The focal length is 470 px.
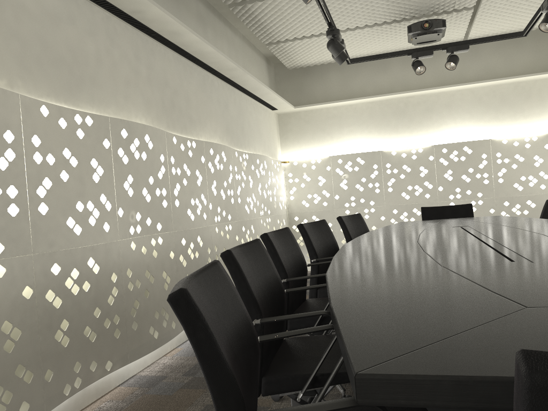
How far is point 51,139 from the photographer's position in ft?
6.82

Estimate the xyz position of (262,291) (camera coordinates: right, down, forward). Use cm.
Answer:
(-4, 29, 161)

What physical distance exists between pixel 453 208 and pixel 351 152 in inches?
79.7

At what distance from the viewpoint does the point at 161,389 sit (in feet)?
7.80

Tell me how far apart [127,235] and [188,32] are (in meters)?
1.37

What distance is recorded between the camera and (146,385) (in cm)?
246

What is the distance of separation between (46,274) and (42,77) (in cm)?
88

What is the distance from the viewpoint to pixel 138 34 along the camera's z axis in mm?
2949

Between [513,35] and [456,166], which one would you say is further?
[456,166]

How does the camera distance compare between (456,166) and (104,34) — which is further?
(456,166)

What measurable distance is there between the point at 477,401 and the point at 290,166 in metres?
5.39

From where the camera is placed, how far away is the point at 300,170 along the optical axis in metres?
5.88

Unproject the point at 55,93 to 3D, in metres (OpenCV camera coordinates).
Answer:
(-1.01, -0.52, 2.20)

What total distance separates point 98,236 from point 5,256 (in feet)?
1.71

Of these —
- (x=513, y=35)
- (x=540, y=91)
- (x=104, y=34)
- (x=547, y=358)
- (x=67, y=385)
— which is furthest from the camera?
(x=540, y=91)

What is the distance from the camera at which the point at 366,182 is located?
18.5 feet

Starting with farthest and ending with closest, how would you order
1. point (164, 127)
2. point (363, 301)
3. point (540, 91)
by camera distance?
point (540, 91) > point (164, 127) > point (363, 301)

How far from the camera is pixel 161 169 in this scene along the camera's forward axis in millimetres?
3096

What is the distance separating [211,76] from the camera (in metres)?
4.04

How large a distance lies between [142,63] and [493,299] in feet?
8.58

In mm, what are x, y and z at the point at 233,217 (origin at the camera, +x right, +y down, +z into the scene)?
(-356, 100, 4131)

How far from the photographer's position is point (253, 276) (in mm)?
1585

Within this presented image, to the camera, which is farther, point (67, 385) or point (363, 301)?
point (67, 385)
